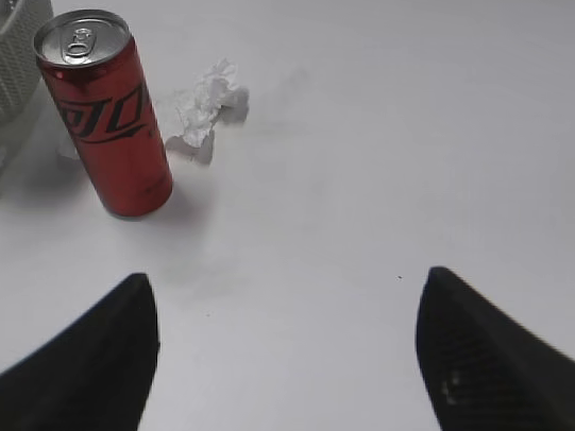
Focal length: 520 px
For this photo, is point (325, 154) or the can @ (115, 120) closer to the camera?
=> The can @ (115, 120)
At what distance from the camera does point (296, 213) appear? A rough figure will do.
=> 0.39 m
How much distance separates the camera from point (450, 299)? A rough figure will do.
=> 0.10 m
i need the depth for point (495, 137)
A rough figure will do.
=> 0.44 m
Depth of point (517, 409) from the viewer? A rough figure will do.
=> 0.08 m
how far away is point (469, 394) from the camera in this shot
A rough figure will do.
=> 0.09 m
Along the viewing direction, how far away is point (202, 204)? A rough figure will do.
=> 0.40 m
